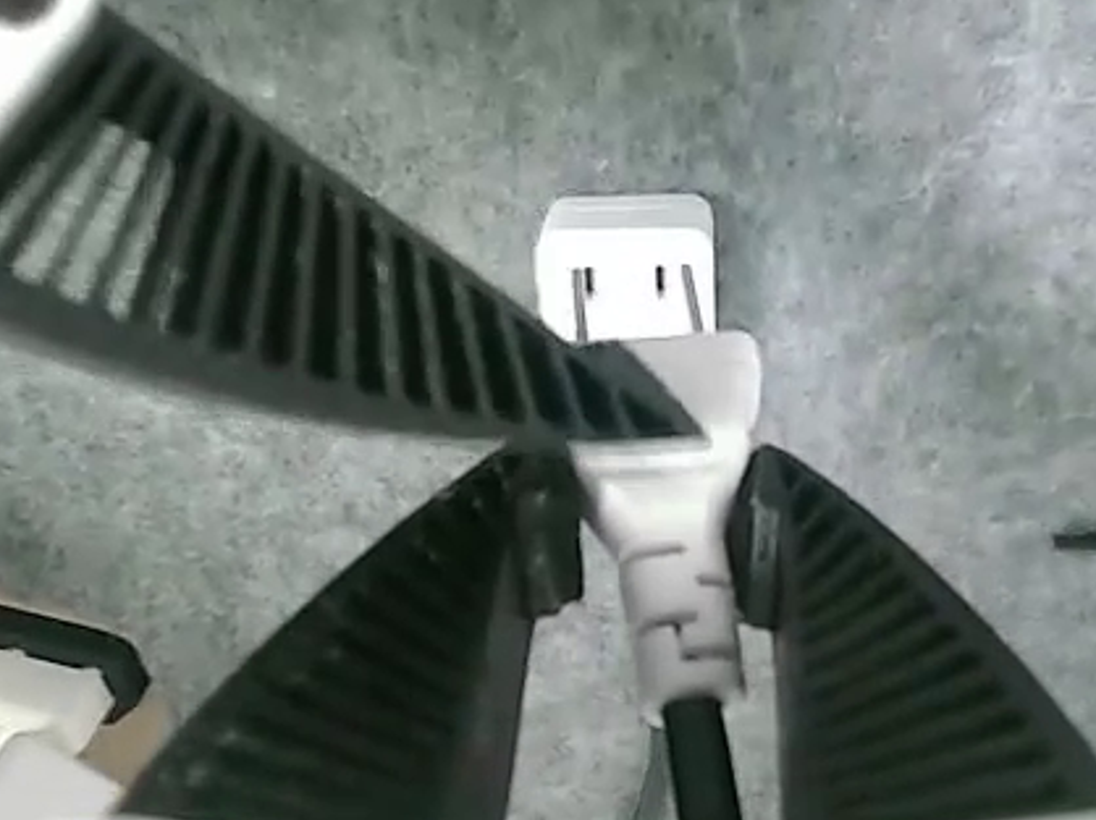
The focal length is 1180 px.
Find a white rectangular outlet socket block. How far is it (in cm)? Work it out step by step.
Position in the image: (625, 263)
Edge pixels: (535, 271), (714, 265)
Span in pixels = sqrt((714 - 535)^2 + (271 - 265)^2) = 179 px
Physical span: about 3.0 cm
Distance from the camera = focal length * physical span / span in pixels = 1180 * 3.0 / 179 = 19.8 cm
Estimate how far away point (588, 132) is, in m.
0.207
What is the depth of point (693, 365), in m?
0.138
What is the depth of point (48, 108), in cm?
7.6
